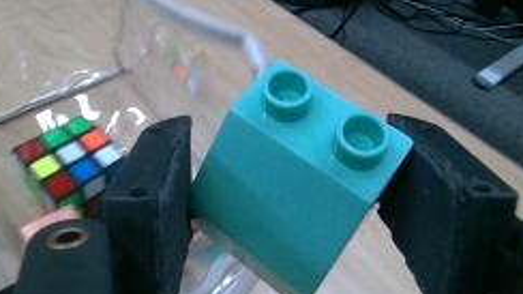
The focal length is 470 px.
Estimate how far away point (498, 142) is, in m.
1.436
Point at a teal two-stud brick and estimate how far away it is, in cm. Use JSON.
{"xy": [305, 155], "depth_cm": 7.5}
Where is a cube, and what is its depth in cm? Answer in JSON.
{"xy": [71, 157], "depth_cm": 31.1}
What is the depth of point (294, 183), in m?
0.076
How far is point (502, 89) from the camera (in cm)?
163.5
